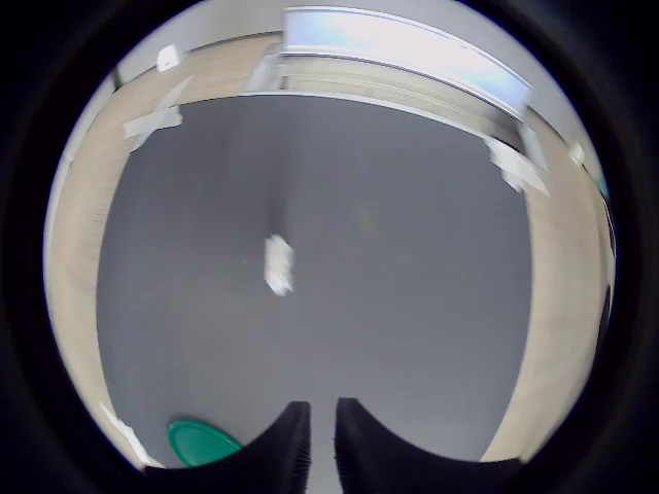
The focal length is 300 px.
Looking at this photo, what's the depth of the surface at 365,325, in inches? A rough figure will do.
About 7 in.
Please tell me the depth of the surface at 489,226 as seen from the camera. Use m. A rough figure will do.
Close to 0.19 m.
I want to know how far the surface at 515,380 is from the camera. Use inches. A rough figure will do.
Roughly 7 in from the viewpoint.
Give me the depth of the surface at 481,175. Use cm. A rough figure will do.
The camera is 20 cm from the surface at 481,175.
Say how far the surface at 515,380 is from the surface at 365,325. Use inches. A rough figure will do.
I'd say 6 in.
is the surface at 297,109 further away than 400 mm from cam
No.
